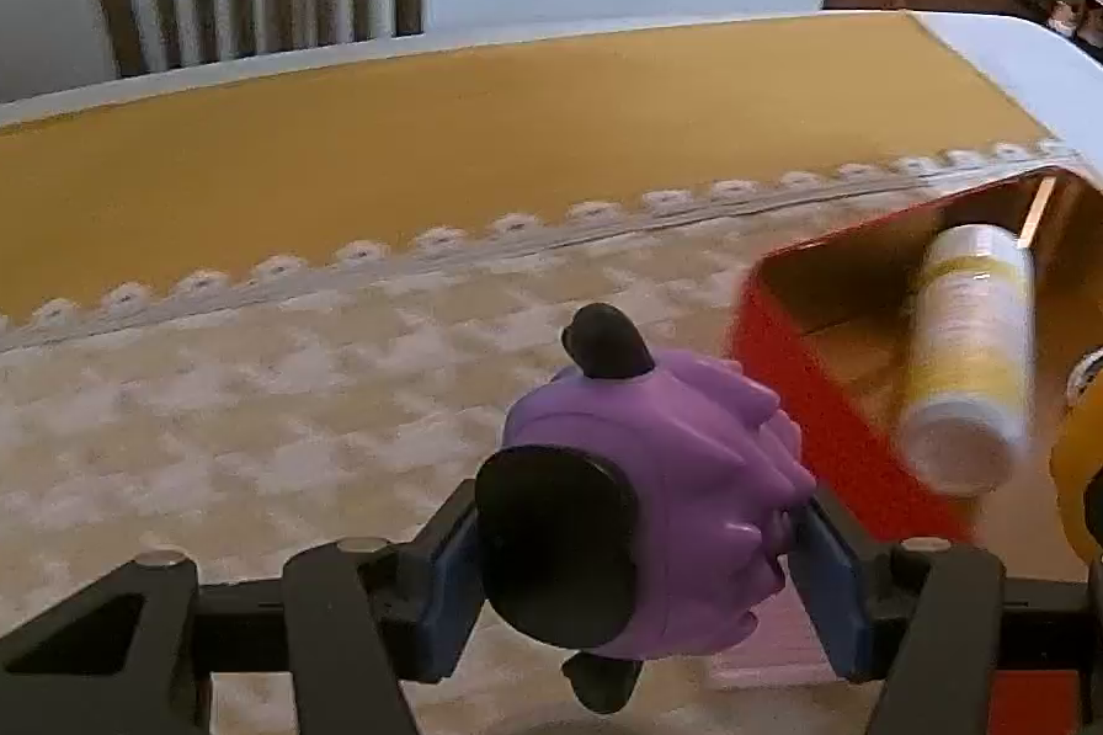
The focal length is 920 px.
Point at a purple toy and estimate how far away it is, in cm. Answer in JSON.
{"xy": [635, 495], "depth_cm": 12.4}
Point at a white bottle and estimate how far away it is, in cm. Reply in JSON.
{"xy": [963, 406], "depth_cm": 27.9}
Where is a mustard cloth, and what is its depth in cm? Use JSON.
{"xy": [224, 179], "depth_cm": 41.4}
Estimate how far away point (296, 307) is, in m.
0.36
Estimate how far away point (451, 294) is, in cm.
37.1
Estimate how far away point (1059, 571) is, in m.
0.29
